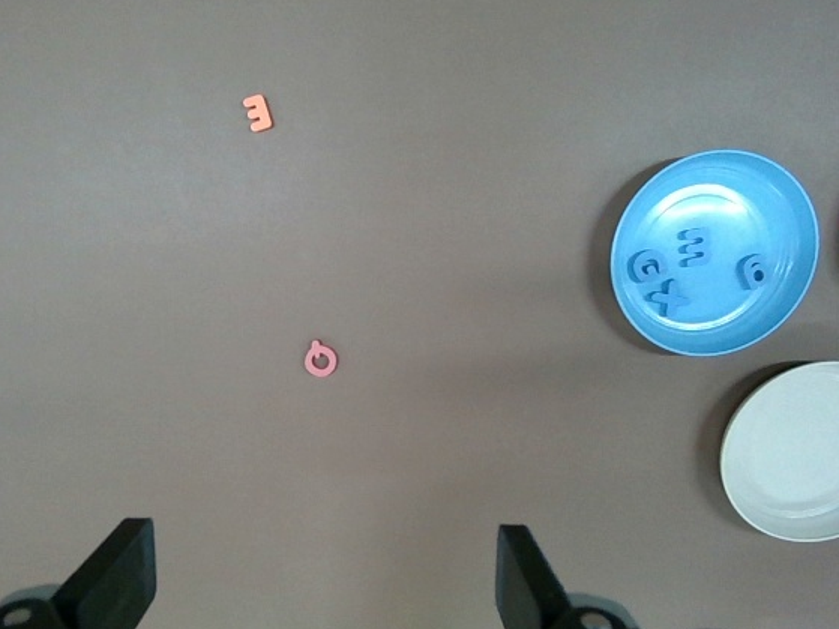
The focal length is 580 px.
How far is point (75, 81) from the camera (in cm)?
56.3
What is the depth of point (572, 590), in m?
0.662
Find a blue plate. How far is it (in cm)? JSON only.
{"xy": [716, 236], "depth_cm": 57.6}
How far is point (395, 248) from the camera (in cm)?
59.0
